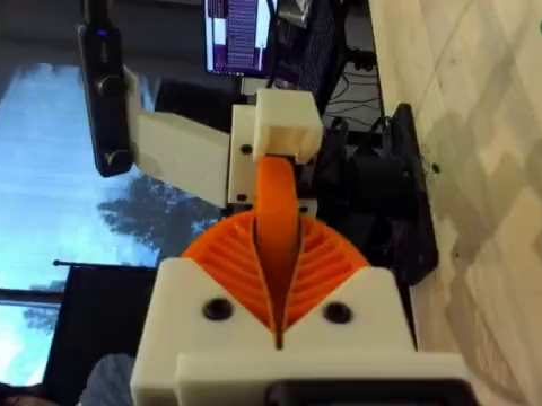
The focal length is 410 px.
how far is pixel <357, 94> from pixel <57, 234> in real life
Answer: Around 182.5 centimeters, point to point.
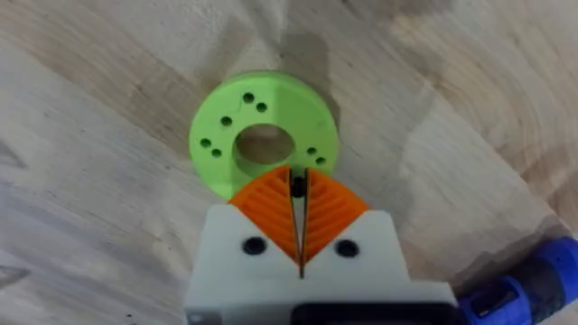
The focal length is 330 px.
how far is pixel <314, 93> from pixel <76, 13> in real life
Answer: Around 13.4 centimeters, point to point.
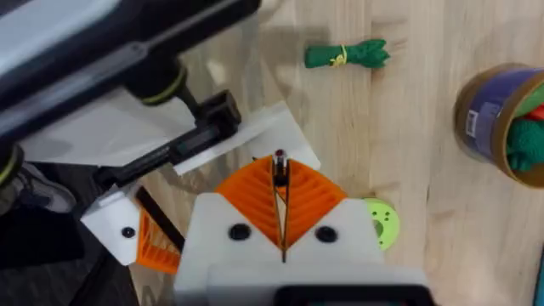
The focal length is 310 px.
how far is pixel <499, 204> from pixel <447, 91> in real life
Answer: Around 21.2 centimeters, point to point.
